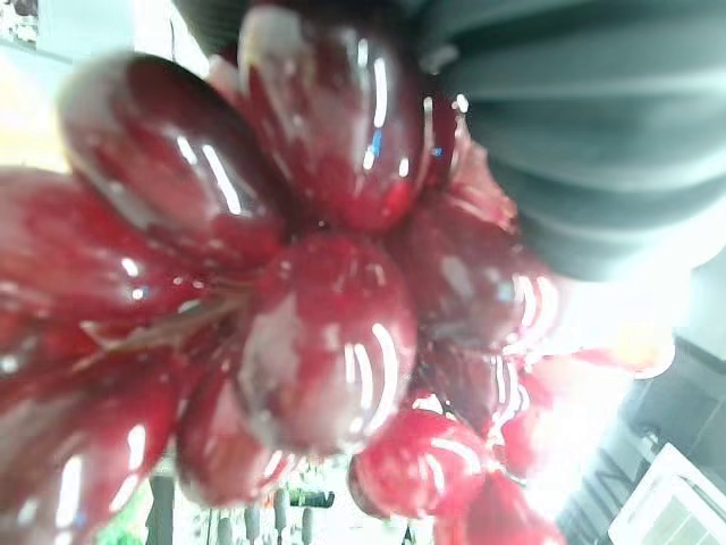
What distance separates point <453, 355> from the camera? (Unit: millimeters)
Answer: 82mm
What depth would a depth sensor at the camera report for point <480, 326>? (Unit: millimeters)
Answer: 63mm
If I'm looking through this camera, how far away is point <267, 319>? (Unit: millimeters)
Answer: 58mm
What depth does the camera see point <74, 110> at? (Unit: millimeters)
Answer: 52mm
How far back from the lens is point <172, 374>? (Unit: millimeters)
Answer: 65mm
For this image, determine the depth of point <313, 245>. (Unit: millimeters)
Answer: 60mm
please estimate depth for point <678, 85>
(Unit: millimeters)
Answer: 43mm
